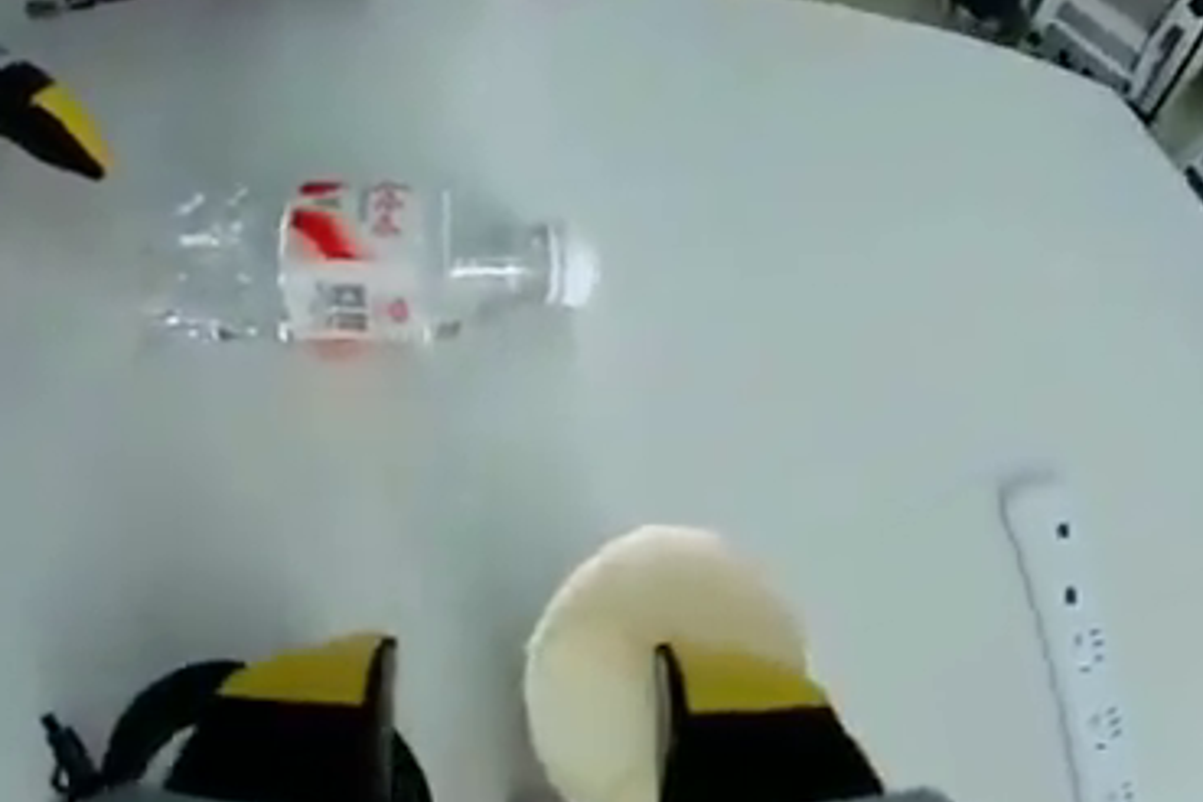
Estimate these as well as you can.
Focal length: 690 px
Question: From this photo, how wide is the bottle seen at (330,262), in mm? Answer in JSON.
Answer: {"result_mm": 58}

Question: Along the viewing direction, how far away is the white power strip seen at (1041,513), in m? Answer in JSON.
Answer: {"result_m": 0.252}

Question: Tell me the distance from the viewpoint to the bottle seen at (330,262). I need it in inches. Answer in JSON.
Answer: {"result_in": 9.1}

